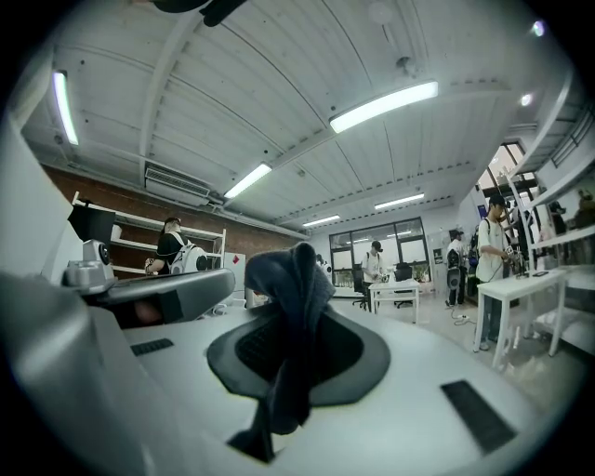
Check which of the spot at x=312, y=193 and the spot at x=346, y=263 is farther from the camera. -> the spot at x=346, y=263
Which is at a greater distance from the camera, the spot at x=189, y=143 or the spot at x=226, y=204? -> the spot at x=226, y=204
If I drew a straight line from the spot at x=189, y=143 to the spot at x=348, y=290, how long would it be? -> 5.98m
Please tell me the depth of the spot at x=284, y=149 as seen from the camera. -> 2.00m
